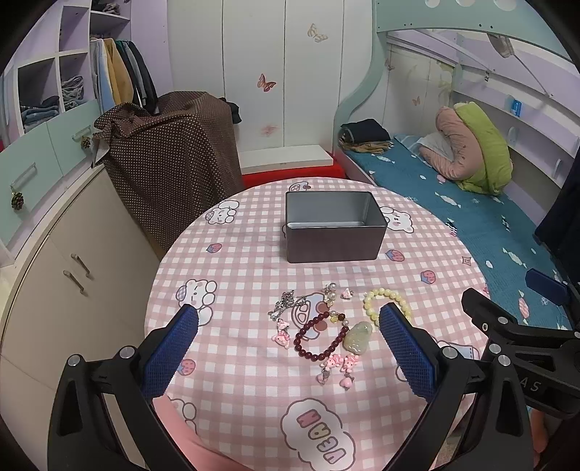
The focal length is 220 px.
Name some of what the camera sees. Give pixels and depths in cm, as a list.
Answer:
- pink checked tablecloth (253, 380): 21.2 cm

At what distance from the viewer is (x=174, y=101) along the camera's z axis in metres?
0.969

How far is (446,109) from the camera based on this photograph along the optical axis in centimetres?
108.4

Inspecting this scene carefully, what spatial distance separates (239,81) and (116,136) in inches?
35.95

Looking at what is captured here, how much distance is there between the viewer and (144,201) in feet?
2.822

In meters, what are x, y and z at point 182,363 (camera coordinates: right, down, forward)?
(-0.133, 0.147, 0.220)

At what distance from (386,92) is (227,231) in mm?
1708

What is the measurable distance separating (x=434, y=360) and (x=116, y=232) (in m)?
1.040

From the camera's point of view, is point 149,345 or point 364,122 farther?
point 364,122

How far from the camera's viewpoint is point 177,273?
0.324 meters

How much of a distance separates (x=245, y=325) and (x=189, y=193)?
734 millimetres

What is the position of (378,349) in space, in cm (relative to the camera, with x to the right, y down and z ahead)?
(10.5, 12.9, 23.4)

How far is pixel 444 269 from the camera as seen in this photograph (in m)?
0.315

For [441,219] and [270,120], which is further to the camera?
[270,120]

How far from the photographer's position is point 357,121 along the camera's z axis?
1.490 m

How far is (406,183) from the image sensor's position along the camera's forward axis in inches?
43.48

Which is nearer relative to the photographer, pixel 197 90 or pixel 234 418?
pixel 234 418

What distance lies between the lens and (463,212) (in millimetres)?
927
